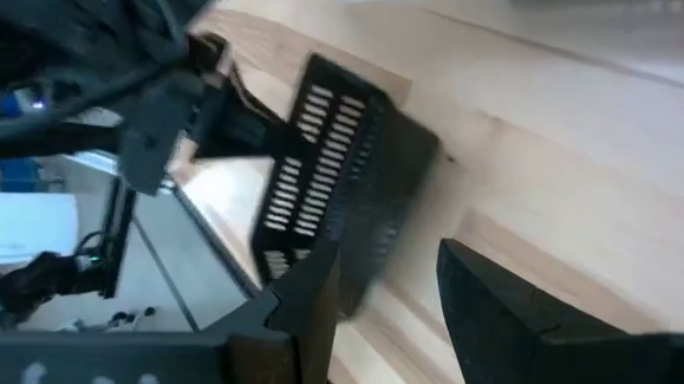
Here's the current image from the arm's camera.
### Estimate the distance from the camera to the surface at (x=435, y=339). No need to be exact.
25 centimetres

### Which is at less depth: the surface at (x=607, y=117) or the surface at (x=484, y=206)?
The surface at (x=607, y=117)

### Estimate, in the real 3D scene, the distance from the surface at (x=607, y=117) to the surface at (x=617, y=79). No need to be exact.
2 centimetres

### Estimate the extra distance from the camera to the surface at (x=425, y=89) compared with the surface at (x=682, y=43). No need to be exact.
9 centimetres

### depth of the surface at (x=612, y=189)
No need to be exact.
18 centimetres

